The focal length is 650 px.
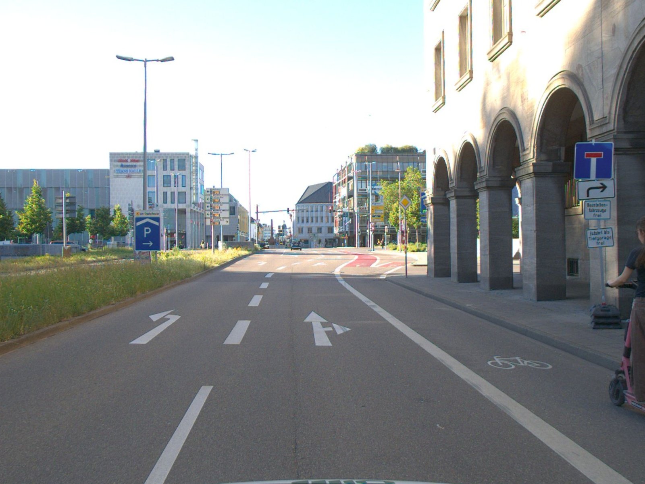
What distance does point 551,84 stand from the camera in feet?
47.2

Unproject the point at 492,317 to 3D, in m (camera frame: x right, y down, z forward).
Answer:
(3.43, 1.45, 13.24)

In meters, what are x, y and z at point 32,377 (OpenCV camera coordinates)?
(-3.25, 1.44, 7.23)

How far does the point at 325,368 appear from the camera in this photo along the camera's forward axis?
8.02 metres

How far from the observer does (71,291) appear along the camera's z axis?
13082 millimetres

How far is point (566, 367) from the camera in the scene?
27.2 feet

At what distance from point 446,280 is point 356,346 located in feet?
45.8

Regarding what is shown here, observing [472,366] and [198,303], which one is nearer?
[472,366]

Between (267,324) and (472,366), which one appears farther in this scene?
(267,324)

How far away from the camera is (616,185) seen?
11.0 m

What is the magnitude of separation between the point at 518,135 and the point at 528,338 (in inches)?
278

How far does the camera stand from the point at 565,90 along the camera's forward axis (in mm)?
14320

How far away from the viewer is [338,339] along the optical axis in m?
10.5

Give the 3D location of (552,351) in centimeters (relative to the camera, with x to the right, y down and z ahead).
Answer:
(330, 150, 946)

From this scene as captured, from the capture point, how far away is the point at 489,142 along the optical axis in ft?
61.7

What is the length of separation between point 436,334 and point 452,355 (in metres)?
2.10

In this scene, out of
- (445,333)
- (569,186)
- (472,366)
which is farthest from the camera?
(569,186)

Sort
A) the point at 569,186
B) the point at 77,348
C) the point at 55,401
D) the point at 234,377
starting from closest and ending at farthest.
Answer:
1. the point at 55,401
2. the point at 234,377
3. the point at 77,348
4. the point at 569,186

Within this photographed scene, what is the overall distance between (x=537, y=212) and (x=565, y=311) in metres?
3.10

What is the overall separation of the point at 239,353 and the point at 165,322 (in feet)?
12.5

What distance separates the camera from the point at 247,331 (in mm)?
11234

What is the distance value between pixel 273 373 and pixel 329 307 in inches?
315

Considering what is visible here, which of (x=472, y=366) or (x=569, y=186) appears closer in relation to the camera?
(x=472, y=366)
